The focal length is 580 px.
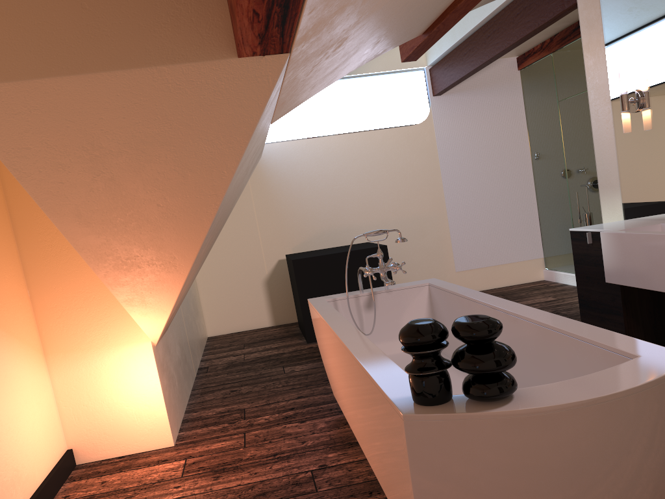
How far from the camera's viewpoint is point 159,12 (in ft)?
4.47

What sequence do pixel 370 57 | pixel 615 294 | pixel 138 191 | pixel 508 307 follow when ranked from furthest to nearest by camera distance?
pixel 615 294
pixel 370 57
pixel 508 307
pixel 138 191

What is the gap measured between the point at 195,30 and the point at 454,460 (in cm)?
121

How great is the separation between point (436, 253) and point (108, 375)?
416cm

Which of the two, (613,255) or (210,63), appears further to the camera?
(613,255)

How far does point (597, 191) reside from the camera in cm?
539

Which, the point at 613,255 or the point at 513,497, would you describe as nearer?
the point at 513,497

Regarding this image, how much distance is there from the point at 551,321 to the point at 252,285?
4.40 meters

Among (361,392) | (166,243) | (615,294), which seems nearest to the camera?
(361,392)

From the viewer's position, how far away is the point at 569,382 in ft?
4.74

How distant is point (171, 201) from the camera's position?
189 centimetres

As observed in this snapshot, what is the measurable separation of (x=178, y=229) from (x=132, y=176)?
37cm

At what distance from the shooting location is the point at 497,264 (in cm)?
654

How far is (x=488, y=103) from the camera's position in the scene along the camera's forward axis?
6375 mm

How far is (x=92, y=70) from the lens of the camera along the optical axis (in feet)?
4.41

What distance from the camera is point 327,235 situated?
6214 mm

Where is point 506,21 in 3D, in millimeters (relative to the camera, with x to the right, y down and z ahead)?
(1354, -1952, 4470)

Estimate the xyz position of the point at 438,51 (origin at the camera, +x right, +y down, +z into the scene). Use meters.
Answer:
(1.08, -2.26, 5.87)

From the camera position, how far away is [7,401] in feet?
8.27

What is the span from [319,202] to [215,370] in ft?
7.47

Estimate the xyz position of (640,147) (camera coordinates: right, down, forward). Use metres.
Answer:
(1.72, -0.70, 3.21)

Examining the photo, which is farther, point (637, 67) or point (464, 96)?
point (464, 96)

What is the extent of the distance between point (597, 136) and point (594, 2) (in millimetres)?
783
